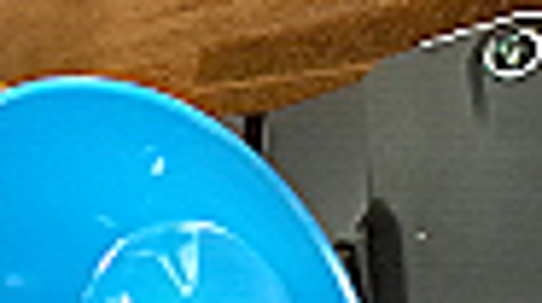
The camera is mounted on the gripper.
The distance from the camera to the blue bowl at pixel column 96, row 288 comes out to 20 centimeters.
The depth of the spot at column 521, row 294 minus the depth of the spot at column 14, row 131 comes out to 28 centimeters.
Seen from the camera, the spot at column 37, row 201 lies at a depth of 19 centimeters.
The spot at column 61, row 294 appears at a camera distance of 20 centimeters.
In this photo, of the spot at column 230, row 253 and the spot at column 305, row 265, the one closer to the camera is the spot at column 305, row 265.
Straight-line distance, the spot at column 241, row 230 to the spot at column 61, row 294: 8 centimeters.
